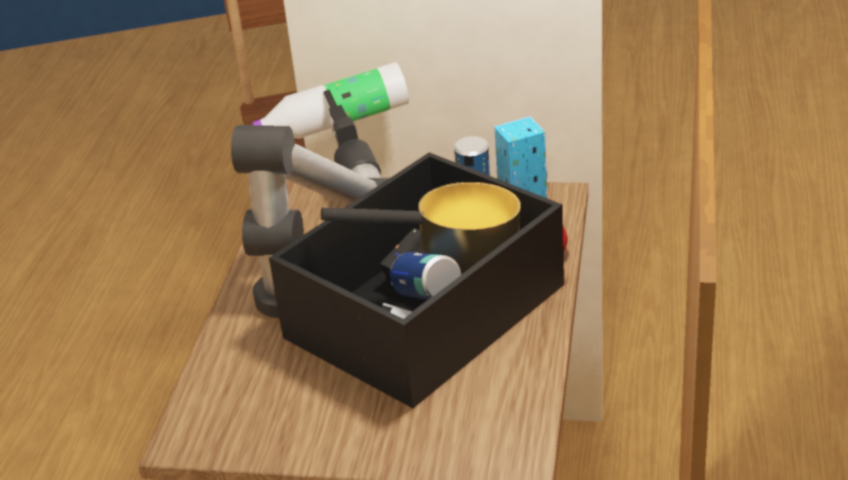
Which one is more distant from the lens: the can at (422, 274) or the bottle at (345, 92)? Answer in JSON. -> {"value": "bottle"}
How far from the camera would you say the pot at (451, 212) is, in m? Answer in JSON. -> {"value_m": 2.37}
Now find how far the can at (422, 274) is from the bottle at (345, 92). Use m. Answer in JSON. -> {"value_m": 0.65}
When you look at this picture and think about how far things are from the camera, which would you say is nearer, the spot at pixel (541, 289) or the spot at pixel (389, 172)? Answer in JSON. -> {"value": "spot at pixel (541, 289)"}
